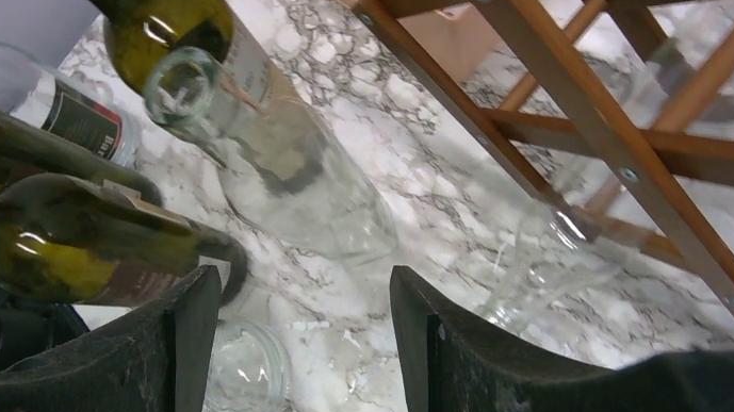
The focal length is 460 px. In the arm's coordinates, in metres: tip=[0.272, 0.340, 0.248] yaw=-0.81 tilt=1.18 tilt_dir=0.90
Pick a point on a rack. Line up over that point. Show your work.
Rack: at (651, 154)
Where the gripper would land: (411, 319)
Gap right in the picture ≈ 0.125 m
Gap up in the picture ≈ 0.052 m
Picture right, in the arm's axes = (cos(yaw), sin(yaw)) = (cos(-0.81), sin(-0.81)) = (0.689, -0.724)
Picture up, in the arm's axes = (-sin(yaw), cos(yaw)) = (0.724, 0.689)
Move = gap right * picture right + gap up * picture up = 0.125 * (0.689, -0.724) + 0.052 * (0.724, 0.689) = (0.124, -0.055) m
Goal = tip + move = (0.272, 0.340) + (0.124, -0.055) = (0.396, 0.285) m
Distance to move = sqrt(0.124^2 + (-0.055)^2) = 0.136 m
Lined up already (within 0.02 m)? 0.136 >= 0.02, so no
